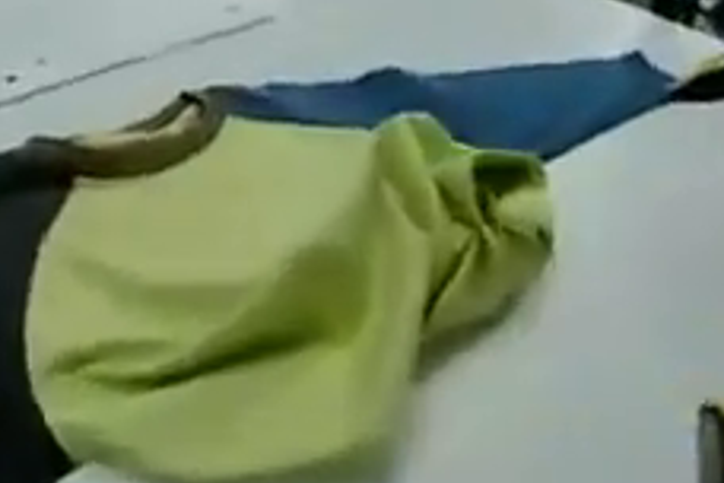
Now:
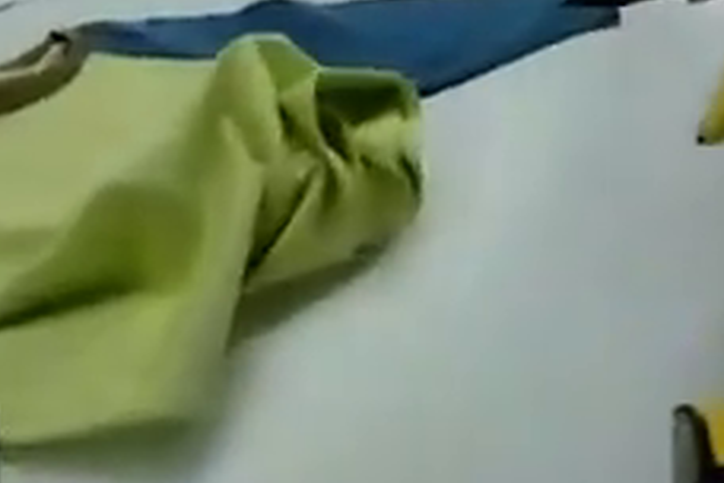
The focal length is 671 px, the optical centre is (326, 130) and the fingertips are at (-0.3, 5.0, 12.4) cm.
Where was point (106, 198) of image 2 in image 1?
[302, 259]
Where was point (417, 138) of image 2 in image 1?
[549, 209]
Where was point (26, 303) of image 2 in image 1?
[219, 354]
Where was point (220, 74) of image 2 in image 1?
[380, 148]
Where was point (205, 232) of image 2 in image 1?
[374, 291]
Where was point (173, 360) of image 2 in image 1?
[365, 404]
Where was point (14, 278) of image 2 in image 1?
[211, 330]
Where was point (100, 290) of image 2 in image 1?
[282, 342]
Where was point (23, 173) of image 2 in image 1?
[183, 231]
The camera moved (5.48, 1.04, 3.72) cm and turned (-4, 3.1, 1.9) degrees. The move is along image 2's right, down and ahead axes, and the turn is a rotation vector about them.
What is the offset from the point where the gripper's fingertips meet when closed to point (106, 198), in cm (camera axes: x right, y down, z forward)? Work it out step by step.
Same point in image 1: (302, 259)
Lens distortion: small
Without the rotation = (302, 259) rotated by (4, -3.1, -1.9) degrees = (269, 213)
Disparity in x = 269 - 106 = 163 px
Pixels from centre = 269 - 326 = -57 px
Depth = (focal length * move right - pixels from centre * move ahead) / disparity = (671 * 5.48 - (-57) * 3.72) / 163 = (3677.08 - (-212.04)) / 163 = 3889.12 / 163 = 23.9 cm
Right of the camera ≈ -8.2 cm
Down from the camera ≈ 2.5 cm
Offset = (right, down, depth) - fingertips = (-8.2, 2.5, 23.9) - (-0.3, 5.0, 12.4) = (-7.9, -2.5, 11.5) cm
Would closing now pinch that exact spot? no
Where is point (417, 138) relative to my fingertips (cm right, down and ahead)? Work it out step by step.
Same point in image 1: (549, 209)
Lens distortion: too large to triangulate
Estimated depth ≈ 29.3 cm
Right of the camera = (x - centre x) * depth / focal length = (417 - 326) * 29.3 / 671 = 4.0 cm
Down from the camera = (y - centre y) * depth / focal length = (138 - 130) * 29.3 / 671 = 0.3 cm
Offset = (right, down, depth) - fingertips = (4.0, 0.3, 29.3) - (-0.3, 5.0, 12.4) = (4.3, -4.7, 16.9) cm
Would closing now pinch that exact spot? no
